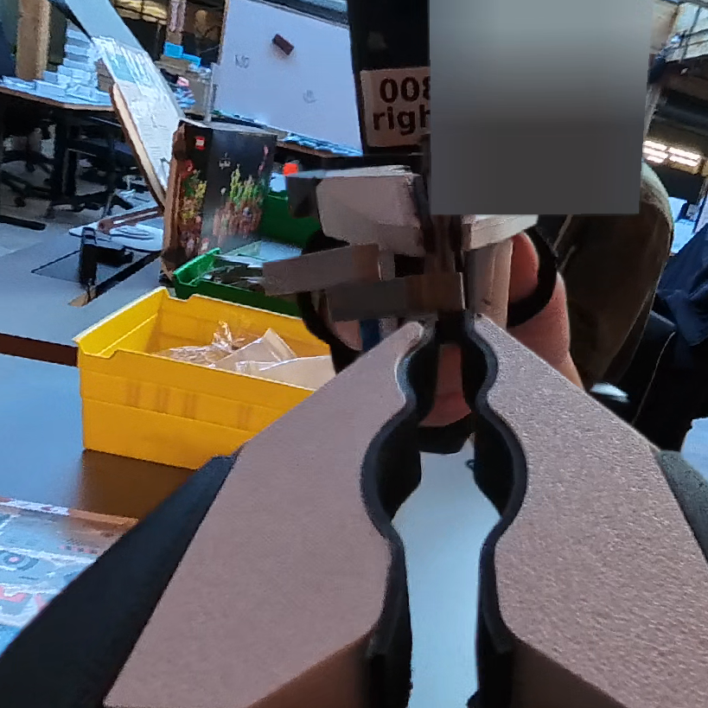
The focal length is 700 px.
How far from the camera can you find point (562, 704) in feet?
0.209

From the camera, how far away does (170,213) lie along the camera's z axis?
1186 millimetres

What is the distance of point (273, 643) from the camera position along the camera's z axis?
0.071 metres

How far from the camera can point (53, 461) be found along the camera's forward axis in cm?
62.1

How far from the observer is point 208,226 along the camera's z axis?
127.5 cm

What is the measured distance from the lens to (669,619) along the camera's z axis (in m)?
0.067

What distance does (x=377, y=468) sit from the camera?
94 millimetres

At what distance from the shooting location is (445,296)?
146 mm

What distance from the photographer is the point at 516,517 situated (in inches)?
3.24
